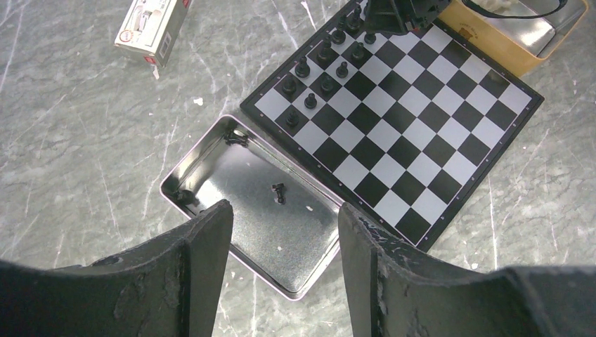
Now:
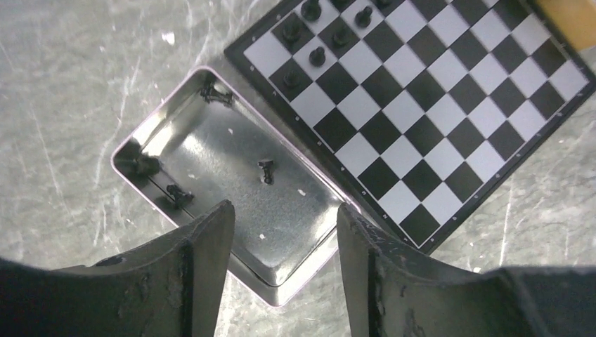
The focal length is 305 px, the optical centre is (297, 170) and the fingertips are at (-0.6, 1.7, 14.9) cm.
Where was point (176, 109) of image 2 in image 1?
[205, 151]
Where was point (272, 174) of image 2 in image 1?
[283, 195]
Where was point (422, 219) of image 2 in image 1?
[414, 221]
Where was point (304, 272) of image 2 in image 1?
[317, 276]
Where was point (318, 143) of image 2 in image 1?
[318, 166]
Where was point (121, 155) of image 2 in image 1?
[165, 186]
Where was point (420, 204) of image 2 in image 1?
[410, 208]
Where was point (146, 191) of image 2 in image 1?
[184, 215]
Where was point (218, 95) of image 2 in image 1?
[237, 137]
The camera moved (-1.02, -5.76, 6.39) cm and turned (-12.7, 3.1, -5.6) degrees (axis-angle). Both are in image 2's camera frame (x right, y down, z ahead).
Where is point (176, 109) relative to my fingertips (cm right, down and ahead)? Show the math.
In image 1: (205, 151)
Lens distortion: small
Corrected for the turn = (205, 151) rotated by (12.7, -3.1, 5.6) degrees = (188, 70)
Shift in y = 70 - 109 = -39 px
Pixels from centre = 70 - 170 = -100 px
Depth = (focal length * move down - pixels from centre * move ahead) / shift = (305 * (-5.76) - (-100) * 6.39) / (-39) = (-1756.8 - (-639)) / (-39) = -1117.8 / (-39) = 28.7 cm
Right of the camera = (x - centre x) * depth / focal length = (176 - 297) * 28.7 / 305 = -11.4 cm
Down from the camera = (y - centre y) * depth / focal length = (109 - 170) * 28.7 / 305 = -5.7 cm
Offset = (right, down, depth) - fingertips = (-11.4, -5.7, 28.7) - (-0.6, 1.7, 14.9) = (-10.8, -7.4, 13.8) cm
Would closing now pinch that exact spot? no
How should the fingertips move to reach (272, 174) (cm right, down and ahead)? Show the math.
In image 1: (283, 195)
Lens distortion: small
Corrected for the turn = (283, 195) rotated by (12.7, -3.1, 5.6) degrees = (267, 125)
Shift in y = 125 - 174 = -49 px
Pixels from centre = 125 - 170 = -45 px
Depth = (focal length * move down - pixels from centre * move ahead) / shift = (305 * (-5.76) - (-45) * 6.39) / (-49) = (-1756.8 - (-287.55)) / (-49) = -1469.25 / (-49) = 30.0 cm
Right of the camera = (x - centre x) * depth / focal length = (272 - 297) * 30.0 / 305 = -2.5 cm
Down from the camera = (y - centre y) * depth / focal length = (174 - 170) * 30.0 / 305 = 0.4 cm
Offset = (right, down, depth) - fingertips = (-2.5, 0.4, 30.0) - (-0.6, 1.7, 14.9) = (-1.9, -1.3, 15.1) cm
Would closing now pinch that exact spot? no
